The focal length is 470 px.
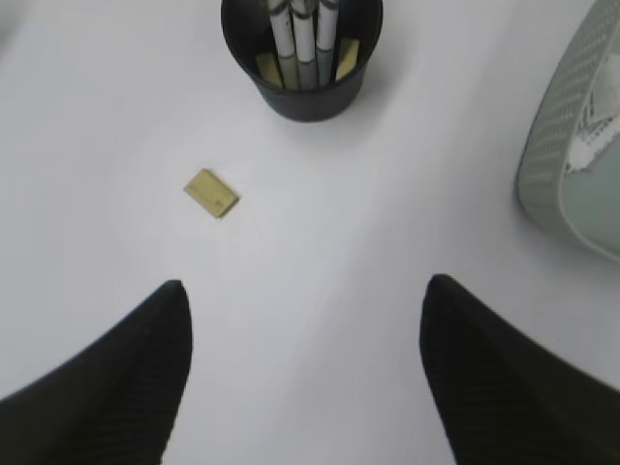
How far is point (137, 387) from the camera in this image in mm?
87

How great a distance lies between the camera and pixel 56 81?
1.127 ft

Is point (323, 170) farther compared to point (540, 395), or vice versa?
point (323, 170)

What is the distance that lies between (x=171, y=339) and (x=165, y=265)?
0.824ft

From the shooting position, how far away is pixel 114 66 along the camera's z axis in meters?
0.341

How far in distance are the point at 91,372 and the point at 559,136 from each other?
0.263m

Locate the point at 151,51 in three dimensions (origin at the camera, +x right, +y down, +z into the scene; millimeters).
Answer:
(-114, -115, 339)

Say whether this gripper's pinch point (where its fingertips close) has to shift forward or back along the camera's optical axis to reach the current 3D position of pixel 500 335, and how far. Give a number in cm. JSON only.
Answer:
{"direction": "back", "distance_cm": 3.3}

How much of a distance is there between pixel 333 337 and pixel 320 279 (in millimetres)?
43

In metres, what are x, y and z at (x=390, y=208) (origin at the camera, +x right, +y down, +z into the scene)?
(0.056, -0.004, 0.336)

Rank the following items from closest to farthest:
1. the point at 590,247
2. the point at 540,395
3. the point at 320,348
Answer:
the point at 540,395 < the point at 590,247 < the point at 320,348

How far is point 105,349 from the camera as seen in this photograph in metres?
0.086

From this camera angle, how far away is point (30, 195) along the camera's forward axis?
348 mm

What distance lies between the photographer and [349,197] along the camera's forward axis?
337 mm

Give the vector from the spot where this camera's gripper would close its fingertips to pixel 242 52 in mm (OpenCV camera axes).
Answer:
(-38, -117, 151)

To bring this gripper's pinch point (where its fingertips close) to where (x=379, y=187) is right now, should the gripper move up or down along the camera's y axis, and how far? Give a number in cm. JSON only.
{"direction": "up", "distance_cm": 4.4}

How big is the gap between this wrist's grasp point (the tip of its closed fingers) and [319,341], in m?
0.231

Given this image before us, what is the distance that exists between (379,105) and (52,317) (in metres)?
0.281

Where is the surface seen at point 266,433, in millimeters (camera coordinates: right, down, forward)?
(-33, 159, 347)

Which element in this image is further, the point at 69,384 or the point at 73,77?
the point at 73,77

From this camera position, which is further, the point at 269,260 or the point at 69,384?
the point at 269,260

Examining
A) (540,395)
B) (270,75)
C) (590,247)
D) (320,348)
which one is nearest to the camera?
(540,395)

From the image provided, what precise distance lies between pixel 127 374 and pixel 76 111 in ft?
1.023

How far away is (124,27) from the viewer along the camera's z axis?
1.114 ft

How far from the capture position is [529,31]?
1.071 feet

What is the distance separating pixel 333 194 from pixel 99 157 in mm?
171

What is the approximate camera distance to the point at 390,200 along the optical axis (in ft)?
1.103
